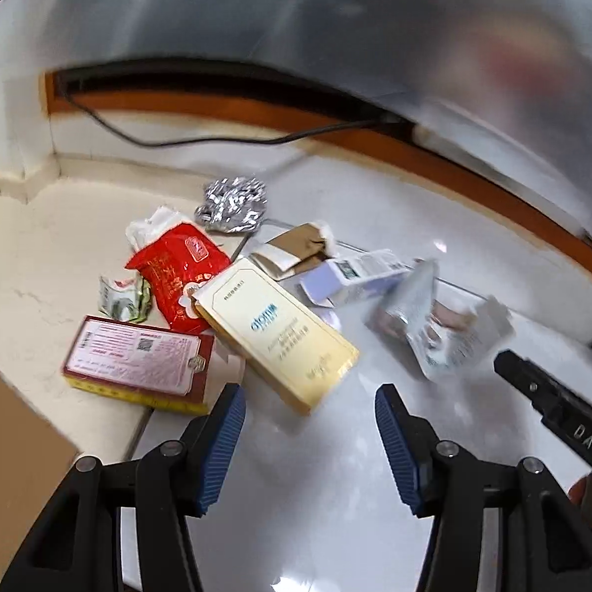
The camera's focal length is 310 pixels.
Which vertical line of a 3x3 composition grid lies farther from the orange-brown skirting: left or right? Left
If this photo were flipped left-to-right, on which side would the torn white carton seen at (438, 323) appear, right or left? Left
